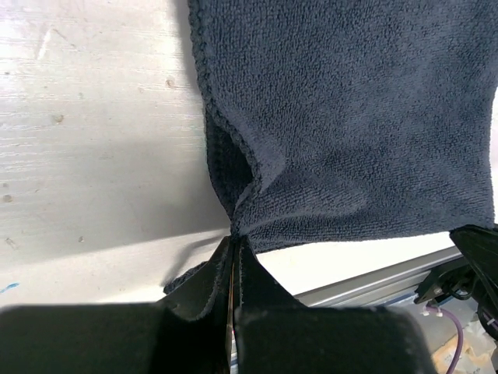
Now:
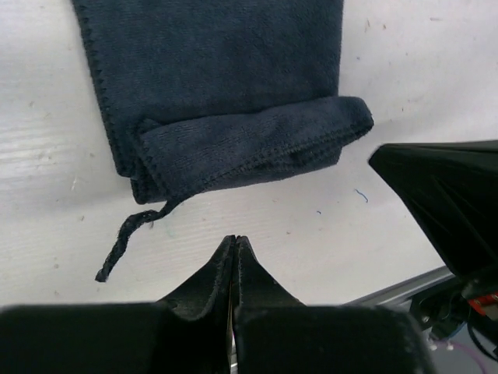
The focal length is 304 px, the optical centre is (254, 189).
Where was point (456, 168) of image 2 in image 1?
out of view
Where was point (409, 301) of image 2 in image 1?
[427, 272]
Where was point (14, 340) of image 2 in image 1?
on the gripper
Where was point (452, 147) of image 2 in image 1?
moved
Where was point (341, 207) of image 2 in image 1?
hidden
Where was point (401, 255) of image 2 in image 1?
hidden
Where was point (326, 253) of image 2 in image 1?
hidden
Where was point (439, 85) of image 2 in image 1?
out of view
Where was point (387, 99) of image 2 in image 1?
out of view
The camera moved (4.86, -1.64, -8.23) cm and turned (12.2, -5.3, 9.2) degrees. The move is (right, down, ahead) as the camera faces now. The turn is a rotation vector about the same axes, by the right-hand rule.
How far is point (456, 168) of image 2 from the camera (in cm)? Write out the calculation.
In image 1: out of view, so can't triangulate
Depth ≈ 14.1 cm
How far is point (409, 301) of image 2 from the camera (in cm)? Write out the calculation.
In image 1: (427, 272)
Lens distortion: small
Corrected for the turn = (427, 272) rotated by (-12.2, 5.3, -9.2) degrees = (501, 318)
Parallax in x = 501 - 409 = 92 px
Pixels from centre = 501 - 254 = 247 px
Depth = (focal length × move right - pixels from centre × move ahead) / parallax = (304 × 4.86 - 247 × (-8.23)) / 92 = (1477.44 - (-2032.81)) / 92 = 3510.25 / 92 = 38.2 cm
